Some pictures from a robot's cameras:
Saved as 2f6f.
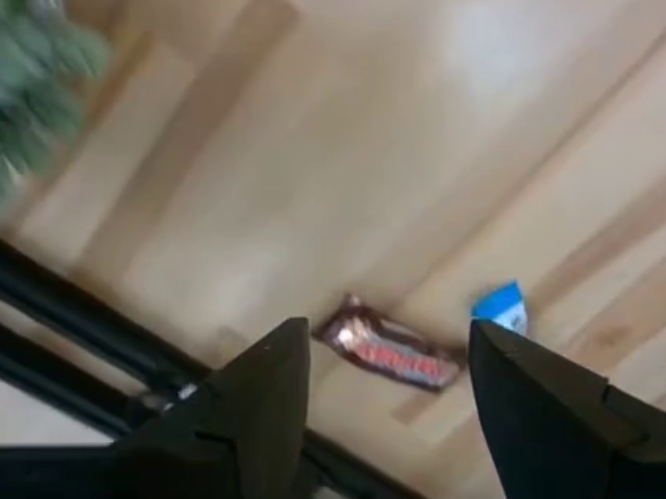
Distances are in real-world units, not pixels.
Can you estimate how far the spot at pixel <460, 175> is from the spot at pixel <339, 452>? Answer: It's about 8.2 inches.
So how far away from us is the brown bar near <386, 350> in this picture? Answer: Somewhere near 11.6 inches.
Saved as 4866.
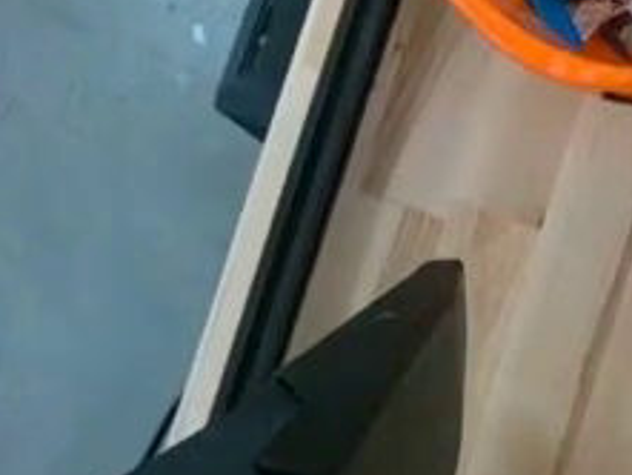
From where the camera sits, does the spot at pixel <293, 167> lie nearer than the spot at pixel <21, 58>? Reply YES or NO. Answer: YES
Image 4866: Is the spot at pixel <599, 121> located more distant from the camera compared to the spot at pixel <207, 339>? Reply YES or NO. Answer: NO
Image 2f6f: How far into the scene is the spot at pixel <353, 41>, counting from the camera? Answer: Approximately 9.7 inches.
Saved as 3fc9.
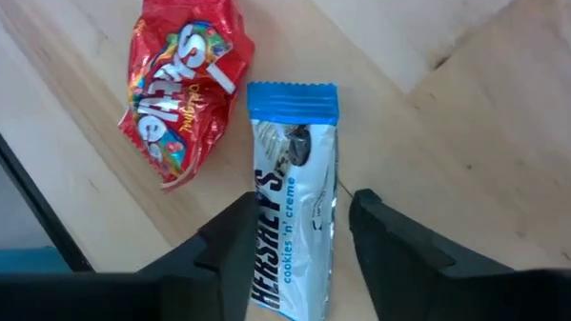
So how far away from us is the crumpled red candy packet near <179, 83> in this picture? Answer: 3.8 inches, roughly.
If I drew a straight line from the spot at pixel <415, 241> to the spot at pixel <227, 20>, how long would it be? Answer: My estimate is 3.1 inches.
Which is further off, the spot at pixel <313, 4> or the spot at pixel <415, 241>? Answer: the spot at pixel <313, 4>
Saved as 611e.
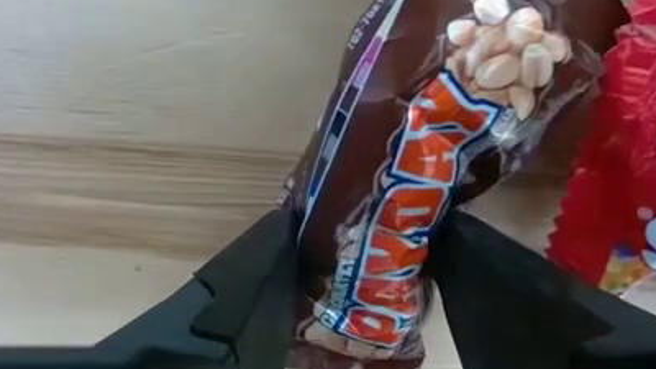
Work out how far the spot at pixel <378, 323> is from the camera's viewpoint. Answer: Approximately 3.8 inches.
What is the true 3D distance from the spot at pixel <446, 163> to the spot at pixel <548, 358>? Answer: My estimate is 1.3 inches.
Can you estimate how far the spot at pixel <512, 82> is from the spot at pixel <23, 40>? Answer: Roughly 3.3 inches.
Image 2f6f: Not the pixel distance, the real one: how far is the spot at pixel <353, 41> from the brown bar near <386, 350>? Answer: Estimated: 6.6 inches.
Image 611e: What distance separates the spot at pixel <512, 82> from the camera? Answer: Approximately 3.2 inches.
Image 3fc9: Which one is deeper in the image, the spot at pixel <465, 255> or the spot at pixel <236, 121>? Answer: I think the spot at pixel <236, 121>.
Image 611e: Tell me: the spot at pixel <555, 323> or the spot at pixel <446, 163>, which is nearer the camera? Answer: The spot at pixel <555, 323> sits closer.
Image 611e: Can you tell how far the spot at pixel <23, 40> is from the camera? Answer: 3.7 inches, roughly.
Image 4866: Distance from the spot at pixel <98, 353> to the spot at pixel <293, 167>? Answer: My estimate is 42.8 inches.
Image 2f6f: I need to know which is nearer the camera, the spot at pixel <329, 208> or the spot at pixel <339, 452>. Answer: The spot at pixel <329, 208>, by the look of it.
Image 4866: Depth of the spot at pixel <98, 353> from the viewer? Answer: Maybe 57.8 inches.
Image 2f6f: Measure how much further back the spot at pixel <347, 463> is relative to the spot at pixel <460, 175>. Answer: Close to 2.9 inches.
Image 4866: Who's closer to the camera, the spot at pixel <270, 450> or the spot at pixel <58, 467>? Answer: The spot at pixel <270, 450>, it seems.
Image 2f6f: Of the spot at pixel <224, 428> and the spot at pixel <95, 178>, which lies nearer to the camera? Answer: The spot at pixel <224, 428> is nearer the lens.
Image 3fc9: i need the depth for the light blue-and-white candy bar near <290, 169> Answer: Maybe 3.7 inches.
